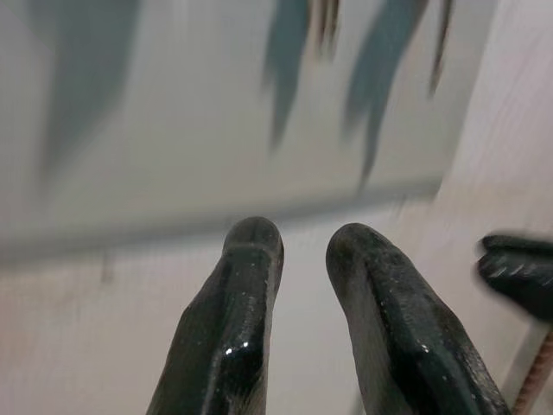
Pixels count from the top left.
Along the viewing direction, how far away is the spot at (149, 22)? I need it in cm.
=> I'd say 10.6 centimeters.
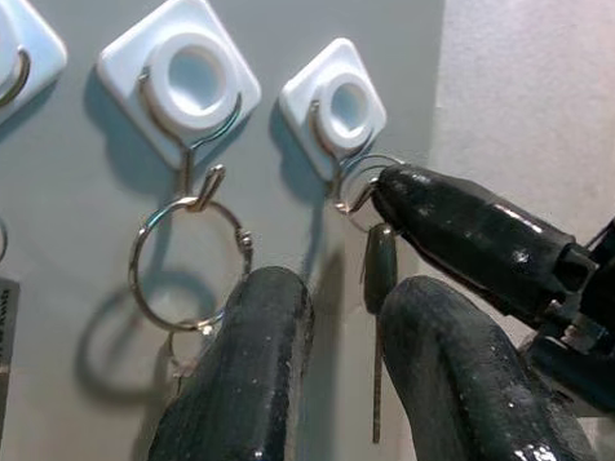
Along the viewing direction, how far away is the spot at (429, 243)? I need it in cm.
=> I'd say 17.4 centimeters.
